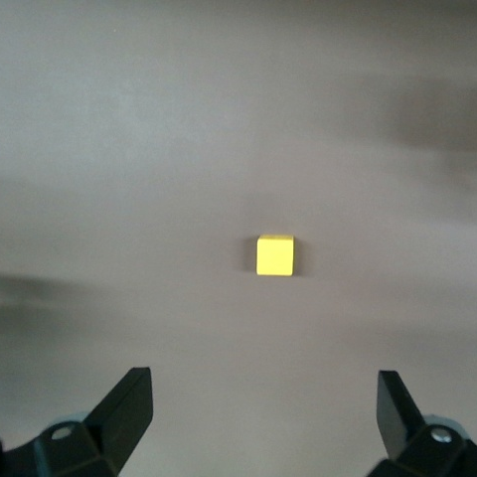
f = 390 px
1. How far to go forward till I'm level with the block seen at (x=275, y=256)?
Approx. 0.366 meters.
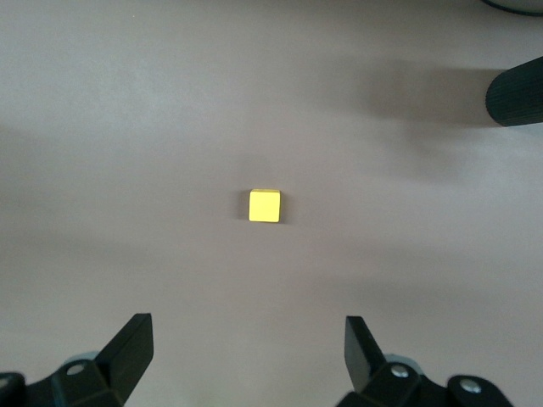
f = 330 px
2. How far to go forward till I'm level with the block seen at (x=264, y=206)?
Approx. 0.384 meters.
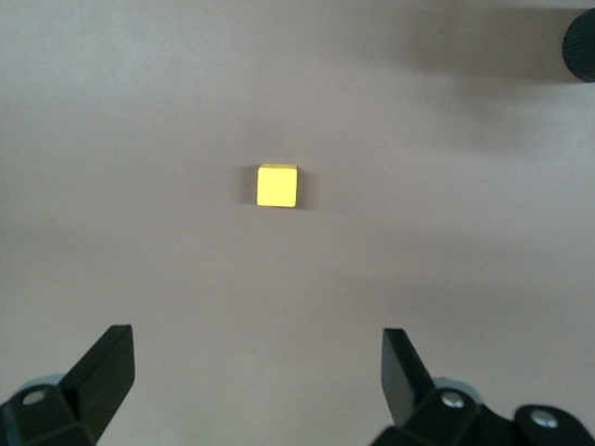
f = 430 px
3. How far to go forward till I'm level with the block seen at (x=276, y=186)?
Approx. 0.383 meters.
